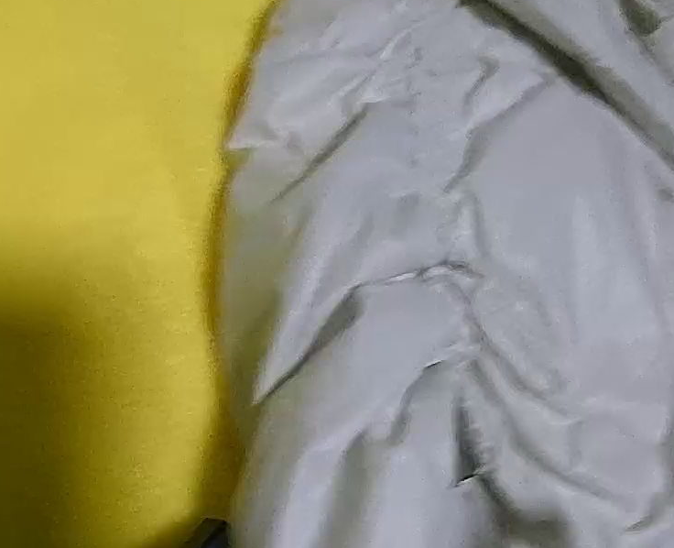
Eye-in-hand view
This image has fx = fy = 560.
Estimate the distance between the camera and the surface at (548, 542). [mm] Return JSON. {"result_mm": 129}
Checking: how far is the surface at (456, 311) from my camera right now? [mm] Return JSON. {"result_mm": 128}
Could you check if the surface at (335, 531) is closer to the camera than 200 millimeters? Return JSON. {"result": true}
